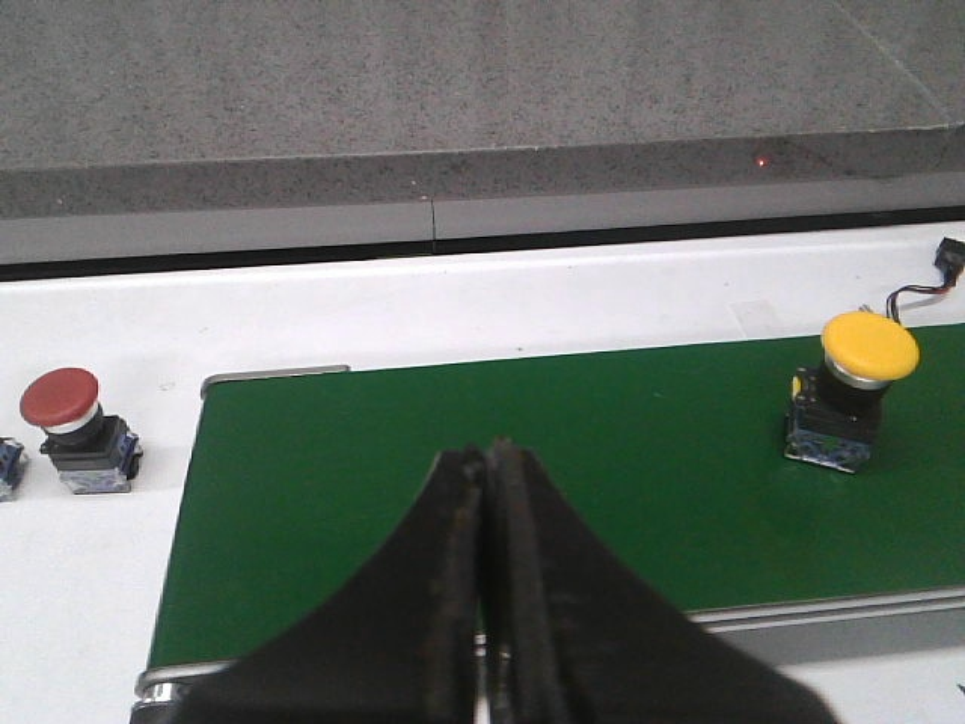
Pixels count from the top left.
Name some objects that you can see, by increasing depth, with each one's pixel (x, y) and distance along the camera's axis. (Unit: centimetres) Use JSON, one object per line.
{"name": "yellow-topped black device", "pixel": [834, 417], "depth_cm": 34.5}
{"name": "green board", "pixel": [674, 459], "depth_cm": 36.3}
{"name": "red-topped black device", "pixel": [92, 451], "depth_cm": 40.5}

